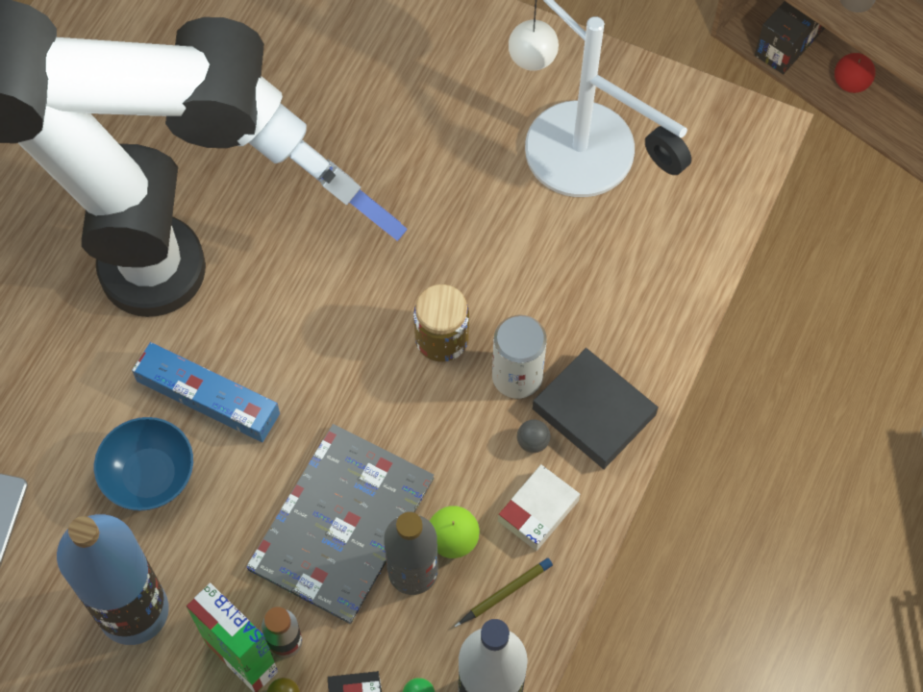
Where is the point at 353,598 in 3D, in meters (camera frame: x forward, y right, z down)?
(2.078, -0.133, 0.310)

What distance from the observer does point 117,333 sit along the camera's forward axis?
2.241 m

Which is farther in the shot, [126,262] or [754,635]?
[754,635]

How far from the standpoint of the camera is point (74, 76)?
1.869m

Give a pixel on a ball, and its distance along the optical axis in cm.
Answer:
(533, 435), 213.7 cm

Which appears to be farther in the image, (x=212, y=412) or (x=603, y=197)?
(x=603, y=197)

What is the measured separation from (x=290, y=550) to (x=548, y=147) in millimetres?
670

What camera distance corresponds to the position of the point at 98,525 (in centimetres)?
183.5

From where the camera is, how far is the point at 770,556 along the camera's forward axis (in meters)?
2.774

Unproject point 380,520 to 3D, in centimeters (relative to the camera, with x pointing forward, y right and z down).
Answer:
(212.0, -10.2, 21.8)

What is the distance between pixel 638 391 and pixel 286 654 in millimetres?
555

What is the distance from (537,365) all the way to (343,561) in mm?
344

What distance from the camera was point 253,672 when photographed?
1967 mm

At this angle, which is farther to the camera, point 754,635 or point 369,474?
point 754,635

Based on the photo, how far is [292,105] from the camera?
7.841ft

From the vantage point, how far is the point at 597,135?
7.723ft

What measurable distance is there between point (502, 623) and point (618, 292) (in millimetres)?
638

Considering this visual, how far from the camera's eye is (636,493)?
2150 millimetres
